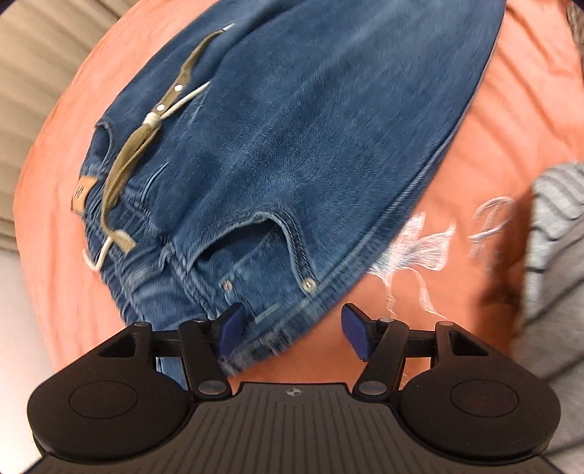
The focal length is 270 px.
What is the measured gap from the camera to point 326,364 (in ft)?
0.545

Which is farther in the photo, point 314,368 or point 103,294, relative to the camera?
point 103,294

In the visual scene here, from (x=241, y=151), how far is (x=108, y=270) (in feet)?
0.513

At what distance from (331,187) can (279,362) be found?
12.3 cm

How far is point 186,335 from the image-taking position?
8.8cm

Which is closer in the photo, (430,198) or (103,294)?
(430,198)

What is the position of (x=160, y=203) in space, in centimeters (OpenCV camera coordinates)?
(-10.3, -2.9, 19.6)

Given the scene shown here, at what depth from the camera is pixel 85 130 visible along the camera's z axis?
0.306 meters

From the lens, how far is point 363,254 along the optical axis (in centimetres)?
16.5

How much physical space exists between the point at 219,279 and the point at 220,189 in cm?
6.3

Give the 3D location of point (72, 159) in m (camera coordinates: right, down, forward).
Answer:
(-0.330, -0.122, 0.299)

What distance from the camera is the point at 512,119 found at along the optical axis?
0.163 metres

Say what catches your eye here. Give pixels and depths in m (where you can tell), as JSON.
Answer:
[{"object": "olive drawstring belt", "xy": [146, 139], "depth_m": 0.211}, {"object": "grey striped sleeve", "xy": [557, 255]}]

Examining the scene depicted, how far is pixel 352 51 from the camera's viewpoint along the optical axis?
0.179 meters

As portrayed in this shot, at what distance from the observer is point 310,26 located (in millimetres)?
197

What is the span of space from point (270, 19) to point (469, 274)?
0.291m

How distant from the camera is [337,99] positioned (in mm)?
180
